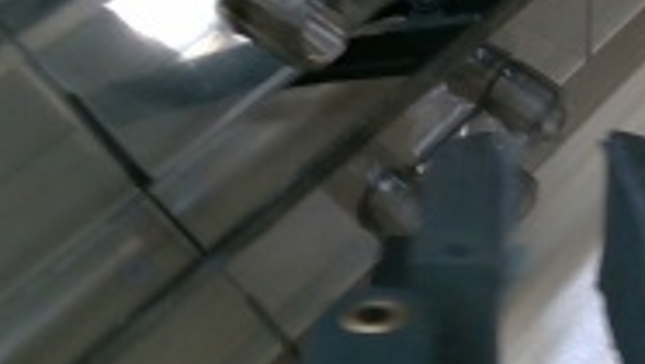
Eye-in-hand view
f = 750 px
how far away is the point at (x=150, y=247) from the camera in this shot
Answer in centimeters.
10 cm
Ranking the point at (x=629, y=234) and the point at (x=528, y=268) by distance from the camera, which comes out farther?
the point at (x=528, y=268)
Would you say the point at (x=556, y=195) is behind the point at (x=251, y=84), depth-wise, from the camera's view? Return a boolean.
true
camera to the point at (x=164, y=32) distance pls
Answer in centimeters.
8 cm
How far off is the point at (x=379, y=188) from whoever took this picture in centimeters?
9 cm
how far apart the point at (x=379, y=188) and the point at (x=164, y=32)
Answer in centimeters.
3 cm
